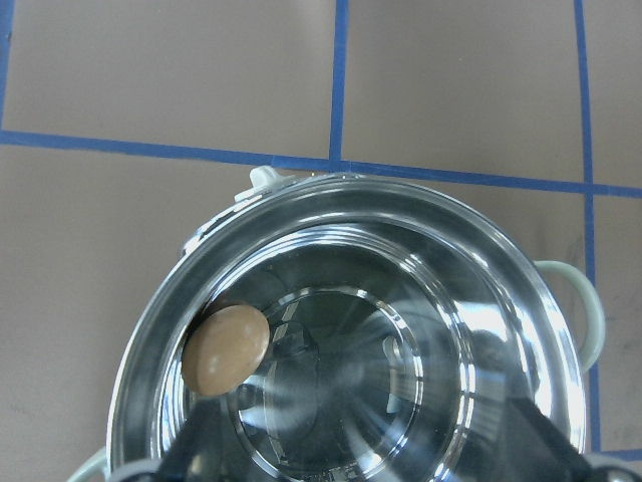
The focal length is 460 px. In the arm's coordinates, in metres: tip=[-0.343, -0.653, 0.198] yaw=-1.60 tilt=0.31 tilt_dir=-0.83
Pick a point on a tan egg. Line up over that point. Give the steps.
Tan egg: pixel (226, 348)
Going straight down, the gripper lands at: (289, 353)
Offset right in the image ≈ -0.043 m
Offset up in the image ≈ 0.009 m
Image right, in the arm's axes = (cos(yaw), sin(yaw)) = (cos(-1.60), sin(-1.60)) = (-0.029, -1.000)
Image up, in the arm's axes = (-sin(yaw), cos(yaw)) = (1.000, -0.029)
Move = offset right × image right + offset up × image up = -0.043 × (-0.029, -1.000) + 0.009 × (1.000, -0.029) = (0.010, 0.043) m
Target = tip + move = (-0.343, -0.653) + (0.010, 0.043) = (-0.333, -0.610) m
Length of the move = √(0.010² + 0.043²) = 0.044 m
Already lined up (within 0.02 m)? 0.044 ≥ 0.02, so no
